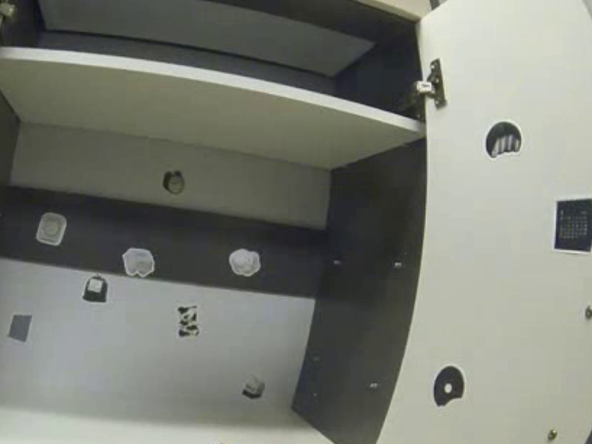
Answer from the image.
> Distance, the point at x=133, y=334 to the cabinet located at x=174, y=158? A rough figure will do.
0.28m
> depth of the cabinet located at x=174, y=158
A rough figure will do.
0.62m
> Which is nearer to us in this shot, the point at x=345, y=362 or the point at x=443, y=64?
the point at x=443, y=64
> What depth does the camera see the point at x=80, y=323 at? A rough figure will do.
0.55m
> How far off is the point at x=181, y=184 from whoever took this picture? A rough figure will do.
0.63m
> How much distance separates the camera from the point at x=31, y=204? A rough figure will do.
0.54m
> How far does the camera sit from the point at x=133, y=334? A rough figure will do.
0.58m
